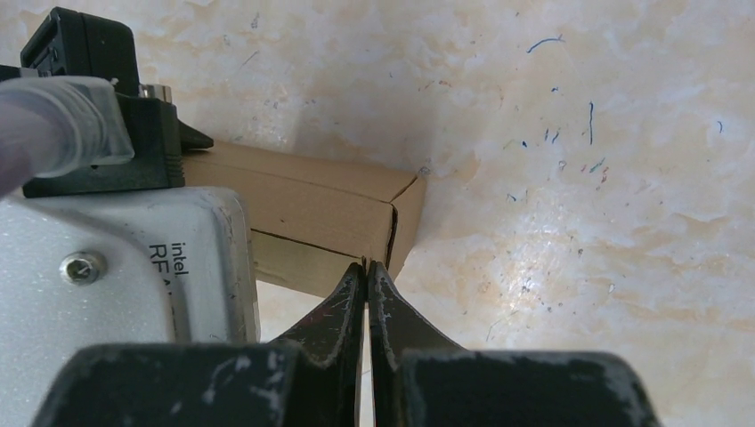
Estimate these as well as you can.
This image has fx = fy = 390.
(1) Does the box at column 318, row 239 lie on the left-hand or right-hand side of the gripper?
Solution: Going by the photo, left.
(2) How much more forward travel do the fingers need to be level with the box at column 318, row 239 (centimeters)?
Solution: The box at column 318, row 239: 1.6cm.
